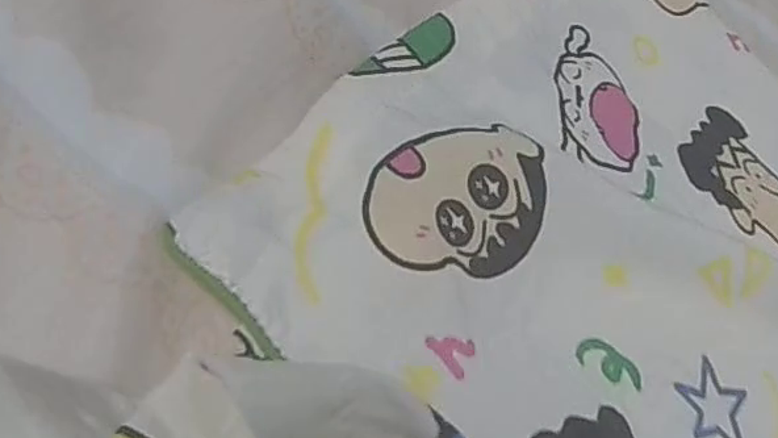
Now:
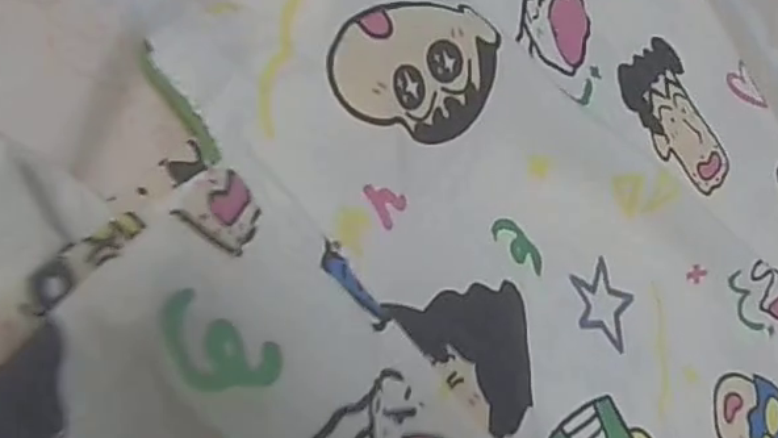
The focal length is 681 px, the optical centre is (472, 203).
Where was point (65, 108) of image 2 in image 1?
[97, 320]
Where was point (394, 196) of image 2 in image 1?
[460, 342]
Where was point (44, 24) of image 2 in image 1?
[63, 237]
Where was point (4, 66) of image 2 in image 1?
[29, 287]
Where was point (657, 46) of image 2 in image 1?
[714, 116]
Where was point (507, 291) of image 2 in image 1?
[607, 417]
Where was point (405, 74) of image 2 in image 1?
[448, 209]
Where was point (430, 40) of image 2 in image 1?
[468, 167]
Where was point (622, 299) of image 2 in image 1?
[735, 396]
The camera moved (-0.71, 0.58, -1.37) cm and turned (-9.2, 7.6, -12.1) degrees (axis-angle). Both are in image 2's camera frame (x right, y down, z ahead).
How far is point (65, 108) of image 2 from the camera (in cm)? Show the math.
Match in image 1: (97, 320)
Lens distortion: too large to triangulate
Estimated depth ≈ 12.7 cm
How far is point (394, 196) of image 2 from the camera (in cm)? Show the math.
Match in image 1: (460, 342)
Lens distortion: small
With the camera's turn undone = (460, 342) rotated by (9.2, -7.6, 12.1) degrees = (353, 217)
Disparity in x = 353 − 394 = -41 px
Pixels from centre = 353 − 472 = -119 px
Depth = (focal length × move right − pixels from centre × move ahead) ÷ disparity = (681 × (-0.71) − (-119) × (-1.37)) ÷ (-41) = (-483.51 − 163.03) ÷ (-41) = -646.54 ÷ (-41) = 15.8 cm
